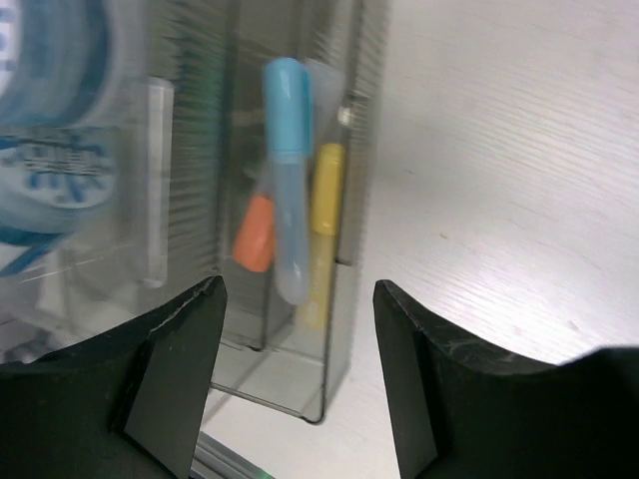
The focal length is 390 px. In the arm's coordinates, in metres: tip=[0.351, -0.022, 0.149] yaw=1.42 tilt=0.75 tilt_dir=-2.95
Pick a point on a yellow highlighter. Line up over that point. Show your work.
Yellow highlighter: pixel (329, 170)
Where the gripper would land: (341, 252)
Error right in the picture ≈ -0.005 m
Error up in the picture ≈ 0.044 m
Picture right, in the arm's axes = (cos(yaw), sin(yaw)) = (cos(1.42), sin(1.42)) = (0.150, 0.989)
Picture up, in the arm's axes = (-sin(yaw), cos(yaw)) = (-0.989, 0.150)
Move = error right × picture right + error up × picture up = -0.005 × (0.150, 0.989) + 0.044 × (-0.989, 0.150) = (-0.044, 0.002) m
Target = tip + move = (0.351, -0.022) + (-0.044, 0.002) = (0.307, -0.020) m
Length of the move = √((-0.044)² + 0.002²) = 0.044 m
Lined up already (within 0.02 m)? 0.044 ≥ 0.02, so no
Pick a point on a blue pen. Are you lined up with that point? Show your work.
Blue pen: pixel (287, 79)
Where the gripper would land: (341, 252)
Error right in the picture ≈ -0.021 m
Error up in the picture ≈ 0.086 m
Picture right, in the arm's axes = (cos(yaw), sin(yaw)) = (cos(1.42), sin(1.42)) = (0.150, 0.989)
Picture up, in the arm's axes = (-sin(yaw), cos(yaw)) = (-0.989, 0.150)
Move = error right × picture right + error up × picture up = -0.021 × (0.150, 0.989) + 0.086 × (-0.989, 0.150) = (-0.088, -0.008) m
Target = tip + move = (0.351, -0.022) + (-0.088, -0.008) = (0.263, -0.030) m
Length of the move = √((-0.088)² + (-0.008)²) = 0.088 m
Lined up (within 0.02 m)? 0.088 ≥ 0.02, so no
